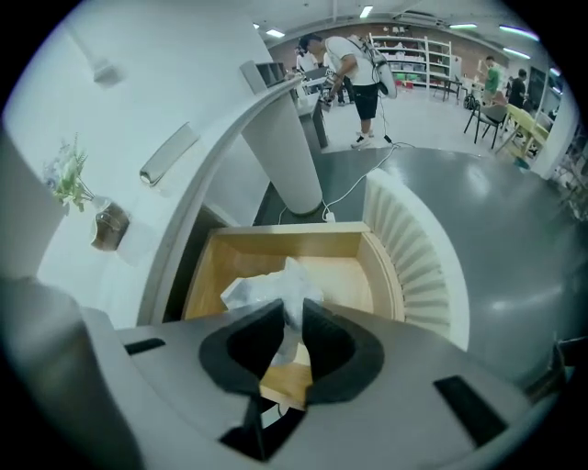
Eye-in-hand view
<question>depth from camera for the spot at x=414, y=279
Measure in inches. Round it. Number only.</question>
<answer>3</answer>
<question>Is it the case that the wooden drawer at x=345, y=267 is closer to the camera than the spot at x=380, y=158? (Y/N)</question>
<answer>Y.</answer>
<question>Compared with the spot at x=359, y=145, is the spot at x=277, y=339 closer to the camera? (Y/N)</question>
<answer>Y.</answer>
